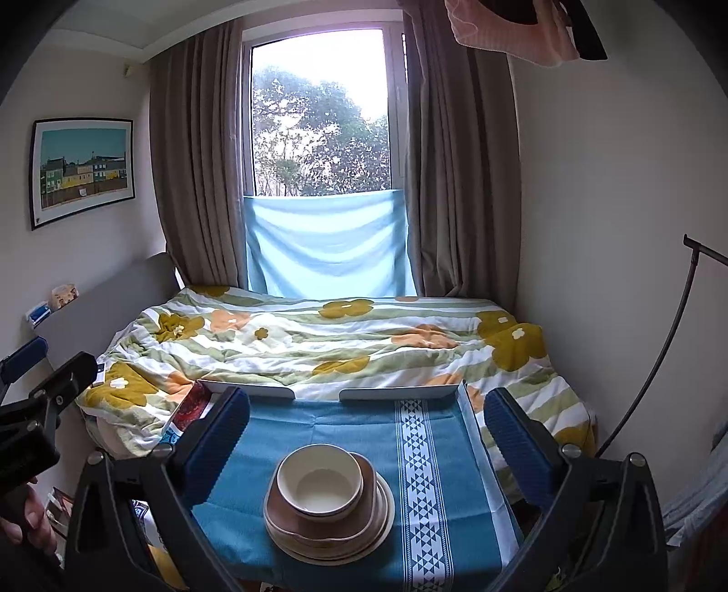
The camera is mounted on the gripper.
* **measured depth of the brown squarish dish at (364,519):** 29 centimeters
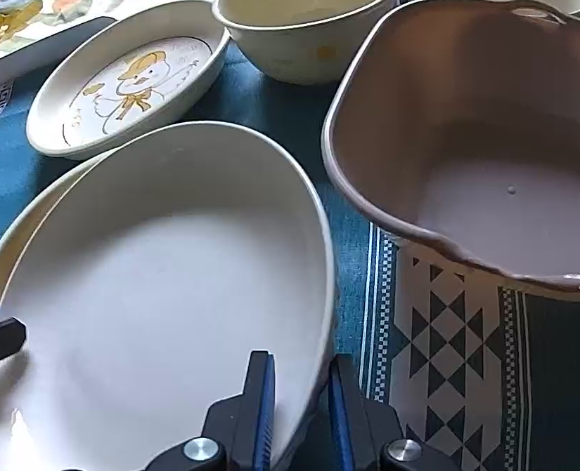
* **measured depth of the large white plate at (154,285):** 18 centimeters
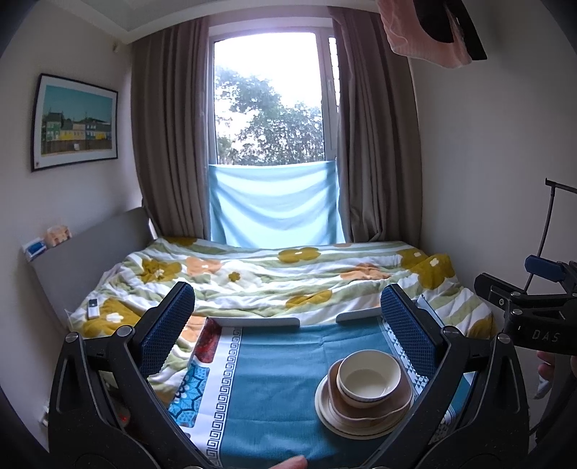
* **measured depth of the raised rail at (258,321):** 59 centimeters
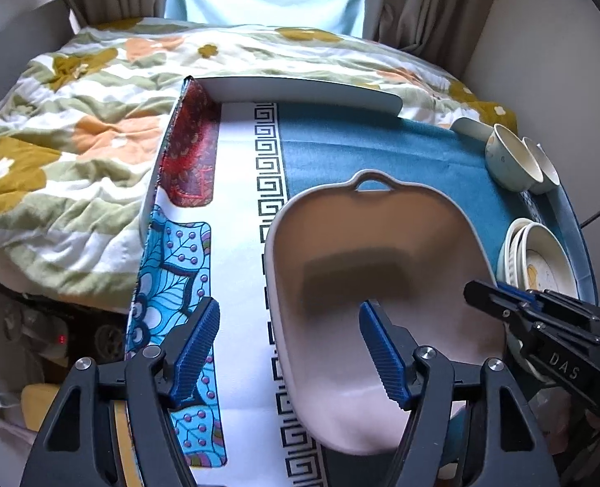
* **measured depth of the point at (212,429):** 13 centimeters
